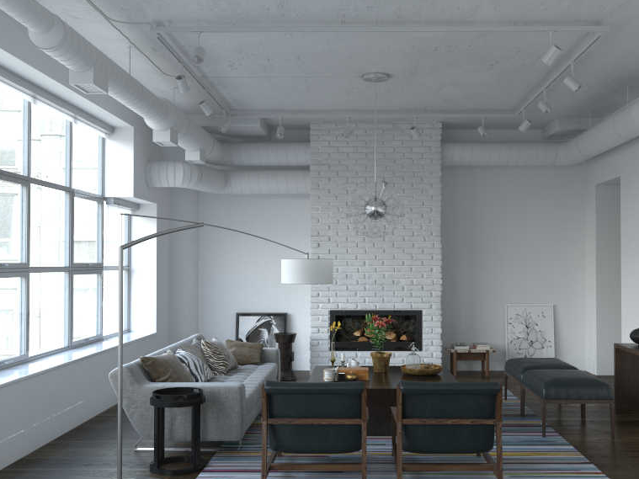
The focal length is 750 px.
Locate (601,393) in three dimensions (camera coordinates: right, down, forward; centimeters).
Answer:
(230, 126, 597)

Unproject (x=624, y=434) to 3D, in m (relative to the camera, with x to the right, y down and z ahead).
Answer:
(2.54, 1.63, 6.09)

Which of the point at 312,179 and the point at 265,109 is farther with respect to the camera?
the point at 312,179

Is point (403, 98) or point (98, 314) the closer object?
point (403, 98)

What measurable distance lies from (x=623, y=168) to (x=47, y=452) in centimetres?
658

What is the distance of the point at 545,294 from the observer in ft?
32.2

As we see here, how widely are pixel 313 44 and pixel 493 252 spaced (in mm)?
4774

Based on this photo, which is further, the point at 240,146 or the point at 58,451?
the point at 240,146

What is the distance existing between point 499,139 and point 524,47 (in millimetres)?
3856

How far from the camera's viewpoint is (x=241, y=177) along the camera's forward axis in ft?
31.6

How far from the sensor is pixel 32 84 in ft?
20.9

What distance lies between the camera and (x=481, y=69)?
22.5 feet

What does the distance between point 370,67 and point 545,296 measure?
15.0 ft

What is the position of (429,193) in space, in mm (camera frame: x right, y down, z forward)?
(1393, -585, 9371)

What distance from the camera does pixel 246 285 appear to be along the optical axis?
33.0 ft

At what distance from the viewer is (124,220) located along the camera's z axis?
3725cm

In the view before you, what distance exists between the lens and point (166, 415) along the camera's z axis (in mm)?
5497

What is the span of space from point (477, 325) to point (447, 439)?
17.5ft

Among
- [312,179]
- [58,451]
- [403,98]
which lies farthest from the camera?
[312,179]

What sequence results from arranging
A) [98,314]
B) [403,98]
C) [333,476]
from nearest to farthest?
[333,476], [403,98], [98,314]

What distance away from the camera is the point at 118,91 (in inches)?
229

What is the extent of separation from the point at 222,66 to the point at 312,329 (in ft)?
12.4

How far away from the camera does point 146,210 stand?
9.26 metres
